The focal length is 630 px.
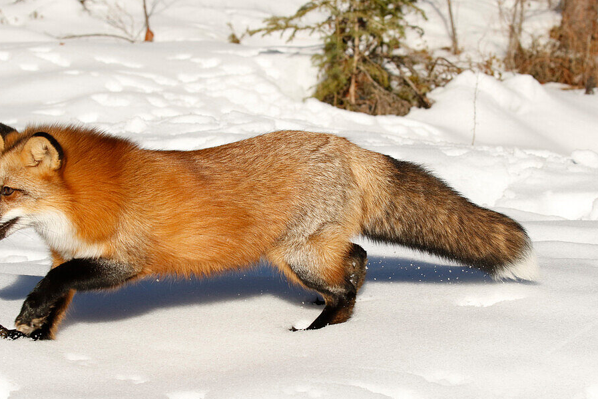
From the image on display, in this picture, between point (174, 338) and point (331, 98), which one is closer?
point (174, 338)

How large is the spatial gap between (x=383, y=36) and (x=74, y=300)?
7.28 metres

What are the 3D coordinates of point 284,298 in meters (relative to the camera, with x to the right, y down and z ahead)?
(-0.10, 0.66, 4.14)

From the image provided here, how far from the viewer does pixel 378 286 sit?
4.14 m

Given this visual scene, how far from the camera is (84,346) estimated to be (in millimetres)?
3182

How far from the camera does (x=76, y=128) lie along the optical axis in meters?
3.71

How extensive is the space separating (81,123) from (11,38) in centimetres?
477

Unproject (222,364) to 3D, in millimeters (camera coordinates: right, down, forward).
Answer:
(-364, 778, 2945)

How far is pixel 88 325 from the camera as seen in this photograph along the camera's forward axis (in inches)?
140

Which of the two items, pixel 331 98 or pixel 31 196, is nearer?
pixel 31 196

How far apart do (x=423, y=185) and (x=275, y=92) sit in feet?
19.5

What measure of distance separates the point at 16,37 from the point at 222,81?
4393 mm

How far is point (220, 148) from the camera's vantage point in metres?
3.86

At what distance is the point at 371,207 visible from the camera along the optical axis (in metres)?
3.87

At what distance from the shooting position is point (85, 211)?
332cm

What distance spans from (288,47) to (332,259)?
8064mm

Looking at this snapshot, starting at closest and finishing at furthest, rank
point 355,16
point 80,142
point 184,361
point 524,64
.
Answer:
point 184,361
point 80,142
point 355,16
point 524,64

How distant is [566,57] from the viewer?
11911mm

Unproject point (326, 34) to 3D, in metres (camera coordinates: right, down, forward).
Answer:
(0.43, -2.58, 9.80)

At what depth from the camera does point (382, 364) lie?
110 inches

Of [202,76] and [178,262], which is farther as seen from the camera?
[202,76]

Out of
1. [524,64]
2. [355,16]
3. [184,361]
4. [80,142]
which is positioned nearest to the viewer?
[184,361]

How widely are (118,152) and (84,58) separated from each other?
23.2 ft
